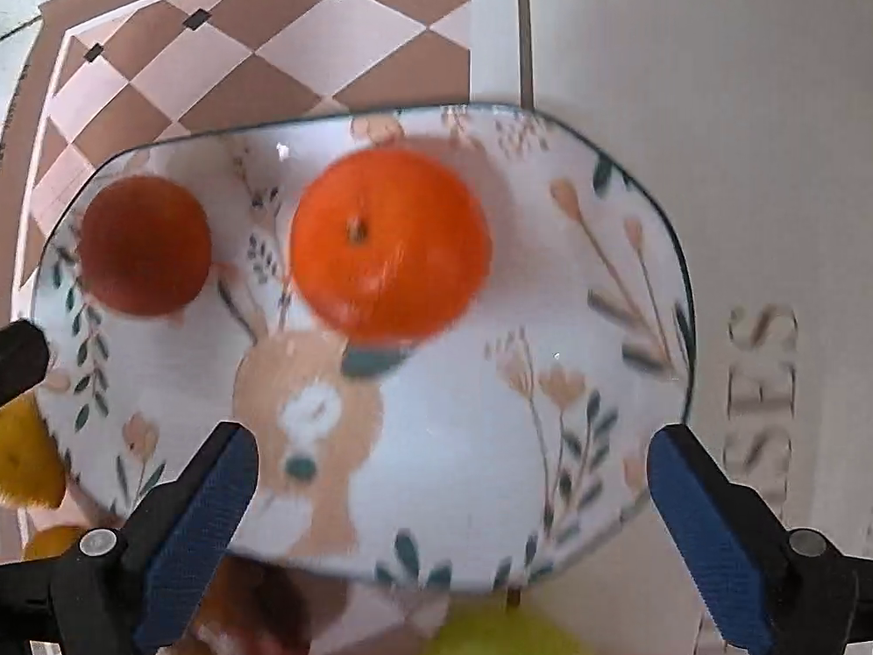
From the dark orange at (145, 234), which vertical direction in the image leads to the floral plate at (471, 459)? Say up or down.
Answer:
down
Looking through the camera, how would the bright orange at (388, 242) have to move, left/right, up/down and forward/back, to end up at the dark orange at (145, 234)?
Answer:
88 millimetres to the left, 6 millimetres up and 19 millimetres forward
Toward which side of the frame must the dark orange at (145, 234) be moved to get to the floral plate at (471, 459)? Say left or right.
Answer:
right
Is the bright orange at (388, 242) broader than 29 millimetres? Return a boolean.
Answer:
true
